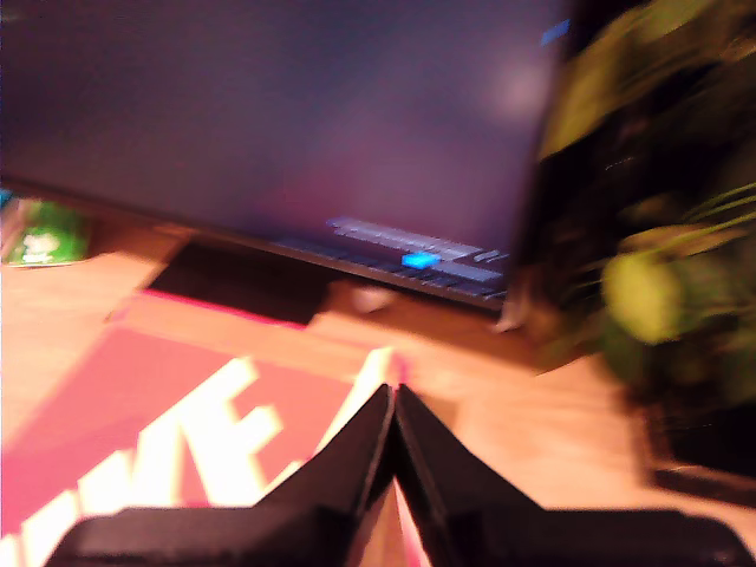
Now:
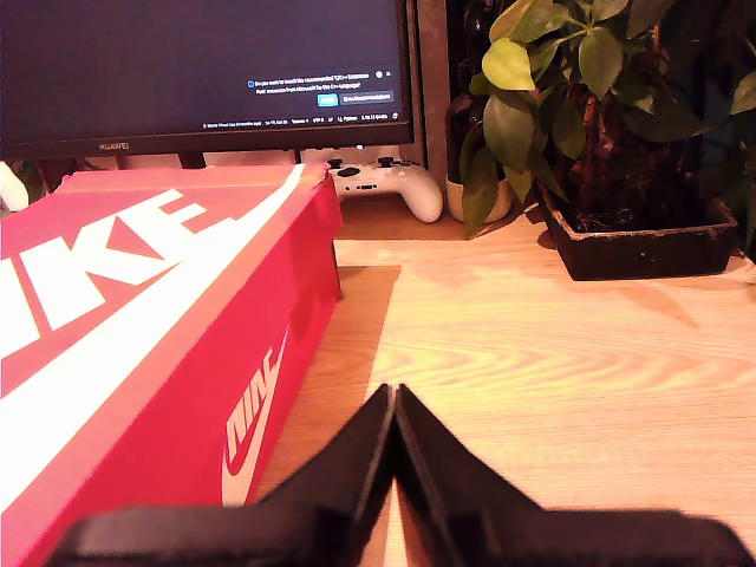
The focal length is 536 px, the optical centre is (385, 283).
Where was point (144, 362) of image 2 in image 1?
out of view
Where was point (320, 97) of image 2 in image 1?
[406, 258]
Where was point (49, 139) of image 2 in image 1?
[98, 202]
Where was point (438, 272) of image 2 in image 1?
[498, 427]
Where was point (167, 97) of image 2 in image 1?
[232, 206]
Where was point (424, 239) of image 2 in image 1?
[488, 360]
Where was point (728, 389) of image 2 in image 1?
out of view
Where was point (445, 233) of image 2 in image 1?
[511, 356]
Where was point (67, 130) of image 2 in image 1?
[119, 200]
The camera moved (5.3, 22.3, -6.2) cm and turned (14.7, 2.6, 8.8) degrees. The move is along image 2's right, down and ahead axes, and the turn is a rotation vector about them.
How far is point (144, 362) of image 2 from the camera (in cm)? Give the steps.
In image 1: out of view, so can't triangulate
Depth by eye ≈ 20.5 cm
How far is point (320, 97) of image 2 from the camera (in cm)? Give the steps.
In image 1: (406, 258)
Lens distortion: small
Without the rotation = (406, 258) rotated by (-14.7, -2.6, -8.8) degrees = (388, 396)
Parallax in y = 396 - 97 = 299 px
Pixels from centre = 396 - 283 = 113 px
Depth = (focal length × move down - pixels from centre × move ahead) / parallax = (536 × 22.3 - 113 × (-6.2)) / 299 = (11952.8 - (-700.6)) / 299 = 12653.4 / 299 = 42.3 cm
